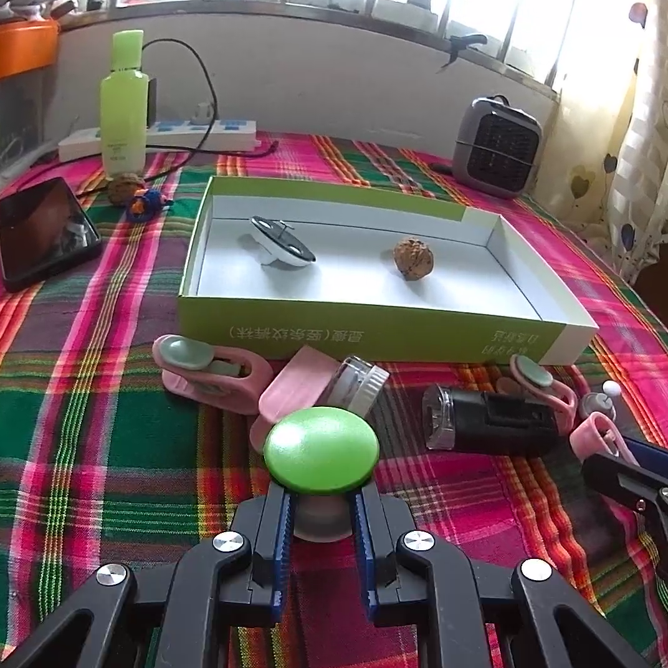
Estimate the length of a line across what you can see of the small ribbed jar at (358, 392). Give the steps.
Real size ~ 1.9 cm
Endpoints: (332, 378), (375, 401)
Apparent size = sqrt((375 - 332)**2 + (401 - 378)**2) = 49 px
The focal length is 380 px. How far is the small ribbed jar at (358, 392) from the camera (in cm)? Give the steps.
Depth = focal length * real size / apparent size = 380 * 1.9 / 49 = 14.7 cm
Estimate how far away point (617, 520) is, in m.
0.144
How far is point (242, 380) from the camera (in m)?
0.142
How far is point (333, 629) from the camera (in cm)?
10.5
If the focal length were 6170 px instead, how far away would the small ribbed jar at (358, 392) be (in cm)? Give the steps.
Depth = focal length * real size / apparent size = 6170 * 1.9 / 49 = 239.2 cm
